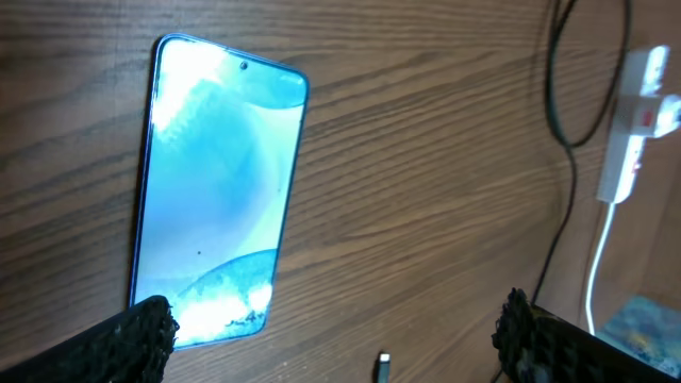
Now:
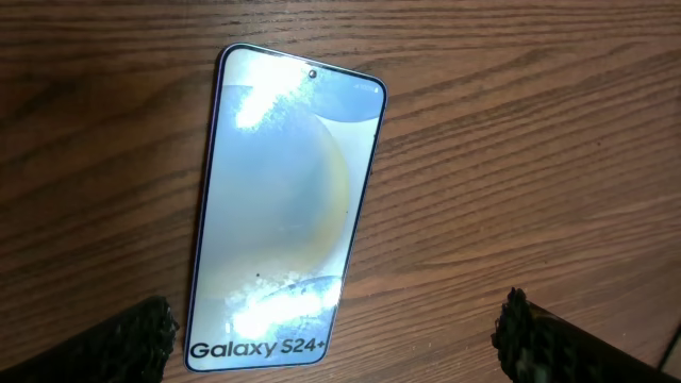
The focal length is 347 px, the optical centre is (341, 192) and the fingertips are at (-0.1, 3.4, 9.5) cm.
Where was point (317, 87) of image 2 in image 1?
[249, 78]
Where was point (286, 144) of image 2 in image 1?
[222, 130]
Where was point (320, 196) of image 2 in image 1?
[254, 177]
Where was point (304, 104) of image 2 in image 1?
[238, 93]
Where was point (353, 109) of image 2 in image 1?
[281, 97]
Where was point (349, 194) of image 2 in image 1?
[280, 174]
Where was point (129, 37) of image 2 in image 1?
[59, 23]
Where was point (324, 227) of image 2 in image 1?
[258, 205]
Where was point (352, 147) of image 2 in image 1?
[281, 132]
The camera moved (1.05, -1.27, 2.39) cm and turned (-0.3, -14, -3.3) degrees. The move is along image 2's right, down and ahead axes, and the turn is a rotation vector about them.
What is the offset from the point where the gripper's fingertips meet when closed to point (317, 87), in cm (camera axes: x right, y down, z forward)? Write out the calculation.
Same point in image 1: (249, 78)
Lens distortion: small
Corrected for the turn = (249, 78) rotated by (0.3, 14, 3.3) degrees = (342, 77)
Disparity in x = 342 - 317 = 25 px
Pixels from centre = 342 - 341 = 1 px
Depth = (focal length * move right - pixels from centre * move ahead) / disparity = (347 * 1.05 - 1 * 2.39) / 25 = (364.35 - 2.39) / 25 = 361.96 / 25 = 14.5 cm
Right of the camera = (x - centre x) * depth / focal length = (317 - 341) * 14.5 / 347 = -1.0 cm
Down from the camera = (y - centre y) * depth / focal length = (87 - 192) * 14.5 / 347 = -4.4 cm
From the fingertips = (right, down, depth) - fingertips = (-1.0, -4.4, 14.5) - (-0.1, 3.4, 9.5) = (-0.9, -7.8, 5.0) cm
Between the fingers? no
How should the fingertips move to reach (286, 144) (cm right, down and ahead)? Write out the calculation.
Same point in image 1: (222, 130)
Lens distortion: small
Corrected for the turn = (222, 130) rotated by (0.3, 14, 3.3) degrees = (315, 127)
Disparity in x = 315 - 286 = 29 px
Pixels from centre = 315 - 341 = -26 px
Depth = (focal length * move right - pixels from centre * move ahead) / disparity = (347 * 1.05 - (-26) * 2.39) / 29 = (364.35 - (-62.14)) / 29 = 426.49 / 29 = 14.7 cm
Right of the camera = (x - centre x) * depth / focal length = (286 - 341) * 14.7 / 347 = -2.3 cm
Down from the camera = (y - centre y) * depth / focal length = (144 - 192) * 14.7 / 347 = -2.0 cm
From the fingertips = (right, down, depth) - fingertips = (-2.3, -2.0, 14.7) - (-0.1, 3.4, 9.5) = (-2.2, -5.4, 5.2) cm
Between the fingers? no
